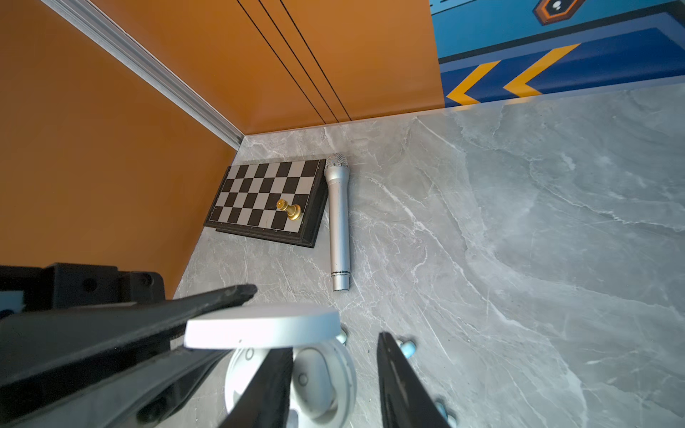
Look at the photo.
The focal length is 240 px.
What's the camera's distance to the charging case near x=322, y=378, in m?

Roughly 0.087 meters from the viewpoint.

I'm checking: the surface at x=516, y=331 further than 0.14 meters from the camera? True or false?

True.

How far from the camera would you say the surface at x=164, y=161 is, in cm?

It's 62.3 centimeters away.

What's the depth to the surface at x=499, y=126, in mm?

It's about 364 millimeters away.

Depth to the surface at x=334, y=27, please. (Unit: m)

Roughly 0.377 meters.

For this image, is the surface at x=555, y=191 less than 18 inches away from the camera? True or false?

True.

